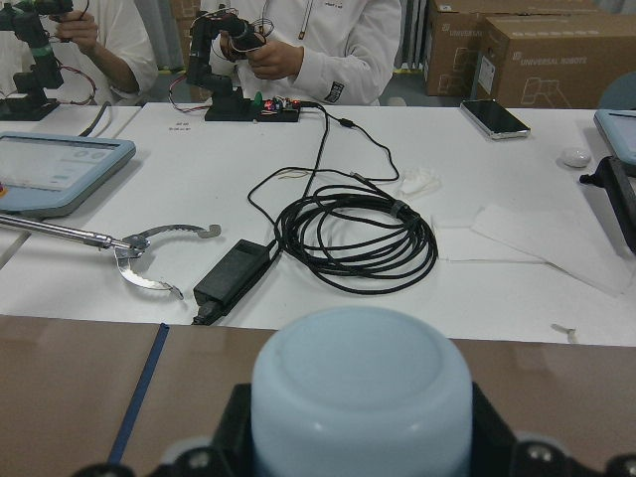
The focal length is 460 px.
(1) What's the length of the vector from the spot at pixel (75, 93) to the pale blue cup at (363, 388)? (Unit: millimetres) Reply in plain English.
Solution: Taking depth into account, the spot at pixel (75, 93) and the pale blue cup at (363, 388) are 1229 millimetres apart.
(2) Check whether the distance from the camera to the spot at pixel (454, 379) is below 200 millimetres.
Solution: yep
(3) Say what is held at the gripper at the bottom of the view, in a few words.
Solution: A pale blue, cup-like object
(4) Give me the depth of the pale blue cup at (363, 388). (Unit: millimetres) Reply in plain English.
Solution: Relative to the camera, the pale blue cup at (363, 388) sits at a depth of 110 millimetres.
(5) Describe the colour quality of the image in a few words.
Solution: Muted, slightly washed-out colours
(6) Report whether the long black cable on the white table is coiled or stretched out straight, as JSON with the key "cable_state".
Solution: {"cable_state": "coiled"}
